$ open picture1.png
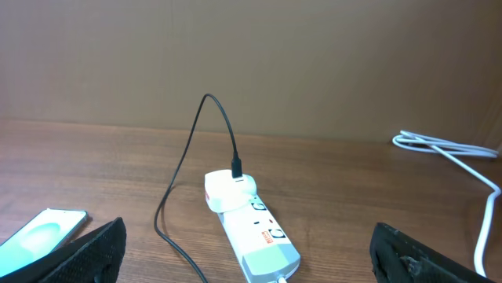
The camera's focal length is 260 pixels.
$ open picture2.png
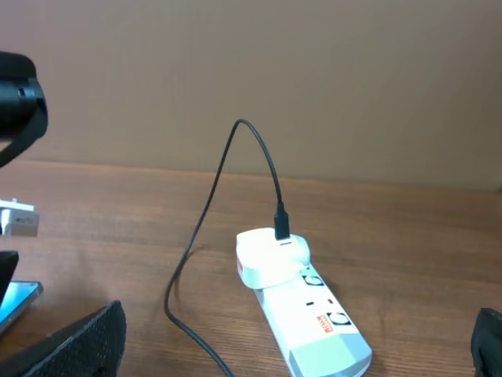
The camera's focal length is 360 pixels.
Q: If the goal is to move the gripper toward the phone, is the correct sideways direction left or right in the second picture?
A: left
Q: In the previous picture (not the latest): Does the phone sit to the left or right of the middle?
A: left
